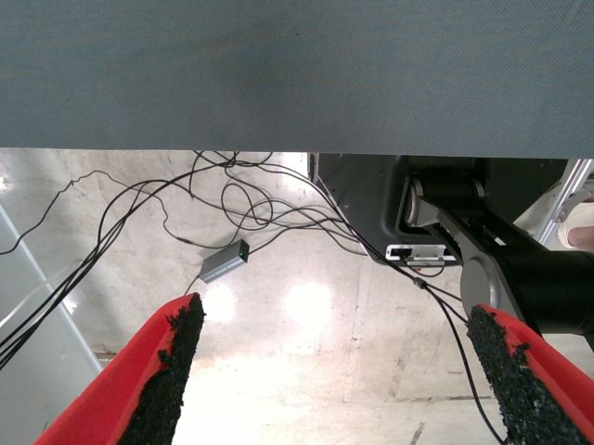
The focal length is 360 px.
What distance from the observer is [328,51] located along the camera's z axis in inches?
6.99

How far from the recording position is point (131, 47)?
0.17m

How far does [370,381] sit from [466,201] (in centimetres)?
165.8

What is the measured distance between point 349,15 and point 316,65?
2.7 centimetres

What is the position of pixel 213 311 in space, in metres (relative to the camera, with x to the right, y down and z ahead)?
(-0.431, 0.413, 1.744)

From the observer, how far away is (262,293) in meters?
1.65

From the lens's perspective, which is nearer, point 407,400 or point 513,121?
point 513,121

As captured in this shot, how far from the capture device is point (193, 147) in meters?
0.21

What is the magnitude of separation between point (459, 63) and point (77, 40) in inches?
7.45

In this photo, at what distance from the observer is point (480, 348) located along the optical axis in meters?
0.09

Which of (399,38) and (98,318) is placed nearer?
(399,38)

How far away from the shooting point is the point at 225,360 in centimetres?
201.7

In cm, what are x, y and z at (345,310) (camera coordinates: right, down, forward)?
(20.4, 40.5, 173.1)

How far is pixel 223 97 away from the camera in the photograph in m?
0.19

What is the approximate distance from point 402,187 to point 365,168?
0.363 ft

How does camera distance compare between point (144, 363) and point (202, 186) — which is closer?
point (144, 363)

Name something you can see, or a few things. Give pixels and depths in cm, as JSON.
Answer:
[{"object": "small grey box", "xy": [225, 263], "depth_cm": 138.0}]

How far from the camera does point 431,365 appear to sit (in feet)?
6.71
